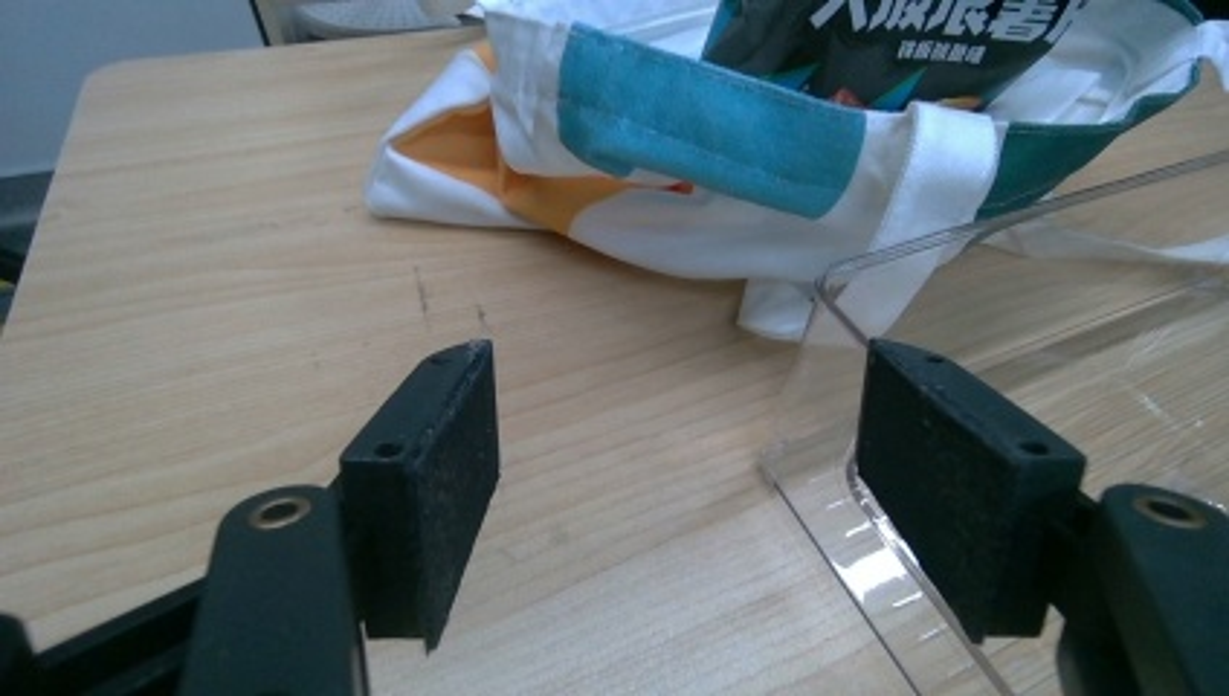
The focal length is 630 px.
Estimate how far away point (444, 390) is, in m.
0.085
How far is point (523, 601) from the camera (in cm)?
17.9
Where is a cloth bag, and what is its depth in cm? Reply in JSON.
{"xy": [578, 134], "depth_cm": 19.5}
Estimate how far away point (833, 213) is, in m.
0.190
